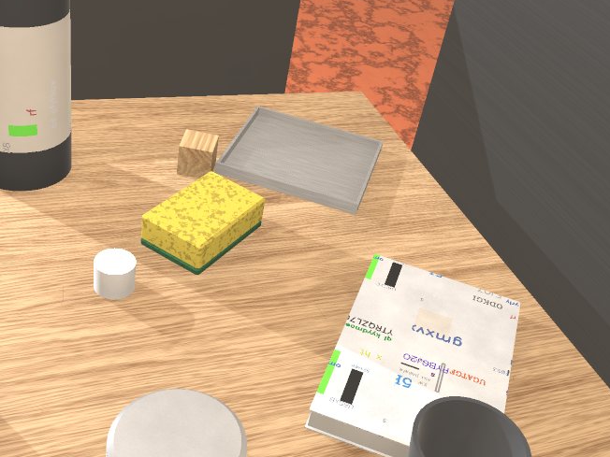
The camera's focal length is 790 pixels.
The distance between the lens and the sponge @ (202, 221) is 66.2cm.
The tray @ (301, 159) has a depth from the camera of 82.1cm.
Looking through the camera, the surface at (442, 406) is about 47.9cm away.
As the crow flies, the cube @ (196, 153) to the cap @ (114, 273) is 18.6cm.
The camera is separated from the cap @ (114, 273) by 60.3cm.
